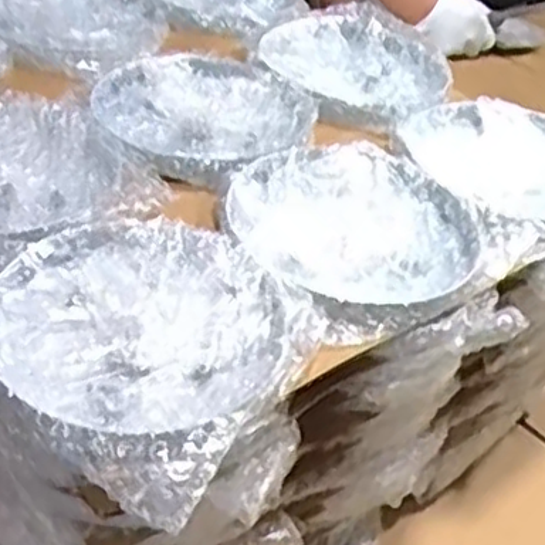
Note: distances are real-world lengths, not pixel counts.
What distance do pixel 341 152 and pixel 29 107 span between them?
0.613 ft

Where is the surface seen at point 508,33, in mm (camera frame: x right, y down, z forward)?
(299, -304, 1131)

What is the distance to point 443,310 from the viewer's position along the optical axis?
43.6cm

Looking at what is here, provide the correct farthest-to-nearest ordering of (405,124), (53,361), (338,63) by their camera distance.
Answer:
(338,63), (405,124), (53,361)

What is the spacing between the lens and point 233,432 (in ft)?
1.122

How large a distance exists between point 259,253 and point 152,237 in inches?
2.16

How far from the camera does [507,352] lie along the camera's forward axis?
20.63 inches

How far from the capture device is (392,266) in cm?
46.7

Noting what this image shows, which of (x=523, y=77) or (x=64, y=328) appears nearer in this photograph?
(x=64, y=328)

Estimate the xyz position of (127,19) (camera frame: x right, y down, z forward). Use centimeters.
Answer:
(-10.6, -18.4, 62.7)

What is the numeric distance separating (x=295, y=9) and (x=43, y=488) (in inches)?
17.37

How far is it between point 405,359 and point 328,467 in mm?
72

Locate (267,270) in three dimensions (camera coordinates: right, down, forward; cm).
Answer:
(-0.3, -0.1, 42.0)

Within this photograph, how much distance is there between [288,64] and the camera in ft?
1.977

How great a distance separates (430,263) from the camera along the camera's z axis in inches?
18.49

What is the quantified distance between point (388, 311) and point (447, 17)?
74.6 cm

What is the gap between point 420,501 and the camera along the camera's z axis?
56.9 centimetres

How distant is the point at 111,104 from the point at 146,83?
42mm

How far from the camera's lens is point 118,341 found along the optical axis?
0.388 m

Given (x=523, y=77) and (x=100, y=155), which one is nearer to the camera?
(x=100, y=155)

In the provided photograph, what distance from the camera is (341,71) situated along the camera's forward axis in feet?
2.027

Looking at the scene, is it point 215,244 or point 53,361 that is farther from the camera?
point 215,244

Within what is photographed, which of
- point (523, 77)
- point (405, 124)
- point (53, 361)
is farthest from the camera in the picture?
point (523, 77)
